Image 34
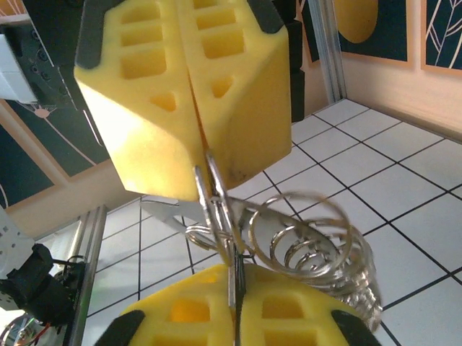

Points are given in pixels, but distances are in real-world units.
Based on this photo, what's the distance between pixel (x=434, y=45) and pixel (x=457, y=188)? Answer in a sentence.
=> That's roughly 24.5 centimetres.
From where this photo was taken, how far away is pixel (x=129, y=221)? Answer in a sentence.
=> The depth is 67.3 centimetres.
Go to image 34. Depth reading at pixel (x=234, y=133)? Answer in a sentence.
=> The depth is 5.8 centimetres.
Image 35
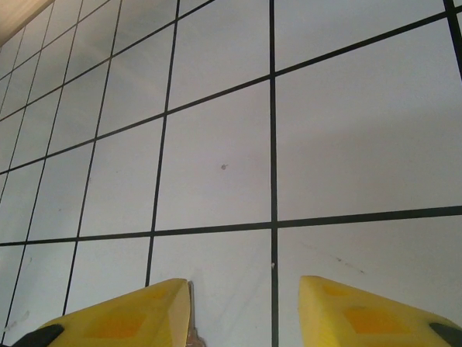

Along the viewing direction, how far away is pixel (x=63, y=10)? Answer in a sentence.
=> I'd say 48.0 centimetres.
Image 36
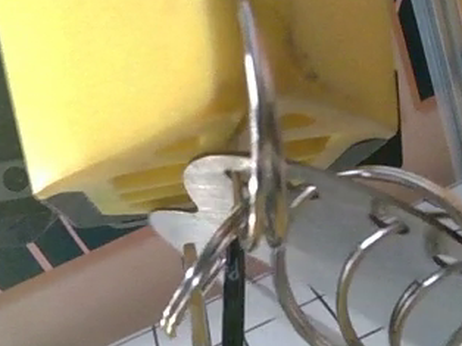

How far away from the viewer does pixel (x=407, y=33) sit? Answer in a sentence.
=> It's 79.5 centimetres away.
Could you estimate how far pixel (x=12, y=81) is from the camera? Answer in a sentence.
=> The depth is 6.9 centimetres.
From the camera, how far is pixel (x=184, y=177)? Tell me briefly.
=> 7.0 centimetres from the camera.
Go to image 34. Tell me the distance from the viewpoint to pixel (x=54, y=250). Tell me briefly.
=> Maybe 69.0 centimetres.
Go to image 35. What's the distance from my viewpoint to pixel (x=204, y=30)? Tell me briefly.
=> About 26.3 centimetres.
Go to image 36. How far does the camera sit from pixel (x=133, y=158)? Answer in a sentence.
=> That's 6.2 centimetres.
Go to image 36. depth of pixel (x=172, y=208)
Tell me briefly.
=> Around 8.4 centimetres.
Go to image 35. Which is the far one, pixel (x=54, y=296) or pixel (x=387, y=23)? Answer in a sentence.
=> Pixel (x=54, y=296) is further away.
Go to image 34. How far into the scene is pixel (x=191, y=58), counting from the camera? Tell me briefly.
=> Roughly 6.4 centimetres from the viewpoint.
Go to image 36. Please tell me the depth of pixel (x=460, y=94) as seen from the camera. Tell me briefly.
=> 80.8 centimetres from the camera.
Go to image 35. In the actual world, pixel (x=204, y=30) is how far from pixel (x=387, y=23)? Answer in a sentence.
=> They're about 14.9 centimetres apart.
